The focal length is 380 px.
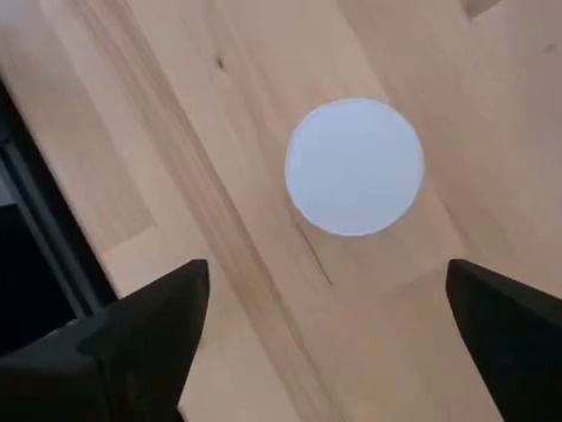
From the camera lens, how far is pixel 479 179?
0.17 m

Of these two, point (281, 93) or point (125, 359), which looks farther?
point (281, 93)

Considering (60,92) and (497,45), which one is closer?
(497,45)

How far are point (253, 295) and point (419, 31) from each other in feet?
0.52

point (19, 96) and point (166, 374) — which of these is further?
point (19, 96)

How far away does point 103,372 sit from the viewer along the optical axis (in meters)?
0.06

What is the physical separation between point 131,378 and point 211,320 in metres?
0.16

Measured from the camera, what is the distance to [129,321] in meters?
0.07

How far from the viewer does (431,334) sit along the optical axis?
0.19 metres

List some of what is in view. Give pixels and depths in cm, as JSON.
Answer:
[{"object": "upright white-capped bottle", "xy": [353, 167], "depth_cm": 12.3}]

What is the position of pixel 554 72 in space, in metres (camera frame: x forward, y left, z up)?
(0.161, -0.121, 0.062)

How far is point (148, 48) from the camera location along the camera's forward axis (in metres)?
0.21

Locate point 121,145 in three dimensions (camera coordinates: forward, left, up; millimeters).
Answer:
(221, 90, 37)

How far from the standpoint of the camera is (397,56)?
6.97 inches

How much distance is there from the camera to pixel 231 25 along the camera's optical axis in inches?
7.71

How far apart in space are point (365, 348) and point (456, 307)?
4.18 inches

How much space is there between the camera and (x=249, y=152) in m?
0.20
